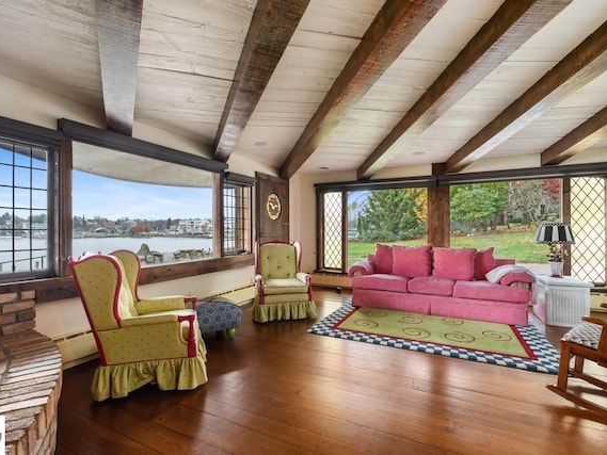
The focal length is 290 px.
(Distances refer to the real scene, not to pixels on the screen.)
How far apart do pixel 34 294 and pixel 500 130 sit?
4.72 metres

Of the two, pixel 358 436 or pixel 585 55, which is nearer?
pixel 358 436

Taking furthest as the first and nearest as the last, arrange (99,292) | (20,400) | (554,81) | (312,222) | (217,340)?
(312,222), (217,340), (554,81), (99,292), (20,400)

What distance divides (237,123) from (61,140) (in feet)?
4.94

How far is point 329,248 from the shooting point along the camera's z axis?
19.7 ft

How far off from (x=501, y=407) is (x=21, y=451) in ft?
8.33

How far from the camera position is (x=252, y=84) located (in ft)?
7.59

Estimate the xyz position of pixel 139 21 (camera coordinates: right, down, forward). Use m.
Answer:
(-0.89, -1.11, 1.55)

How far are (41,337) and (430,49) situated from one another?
142 inches

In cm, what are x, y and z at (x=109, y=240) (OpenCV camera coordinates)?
(-201, 13, 295)

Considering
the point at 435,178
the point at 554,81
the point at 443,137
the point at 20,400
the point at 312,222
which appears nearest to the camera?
the point at 20,400

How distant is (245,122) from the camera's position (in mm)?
2905

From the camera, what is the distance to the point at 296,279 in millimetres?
4058

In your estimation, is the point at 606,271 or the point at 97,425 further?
the point at 606,271

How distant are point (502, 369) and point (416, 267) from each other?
6.48 feet

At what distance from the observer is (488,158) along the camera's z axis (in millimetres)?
4648

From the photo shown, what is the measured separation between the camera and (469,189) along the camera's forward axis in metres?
6.05

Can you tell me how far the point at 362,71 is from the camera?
2187 mm

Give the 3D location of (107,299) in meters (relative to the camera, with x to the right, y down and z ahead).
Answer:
(-1.38, 0.51, 2.01)

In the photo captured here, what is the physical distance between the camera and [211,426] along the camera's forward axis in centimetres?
173

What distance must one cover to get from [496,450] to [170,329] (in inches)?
85.4

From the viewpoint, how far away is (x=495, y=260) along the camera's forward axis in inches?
161

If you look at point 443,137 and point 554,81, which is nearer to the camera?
point 554,81
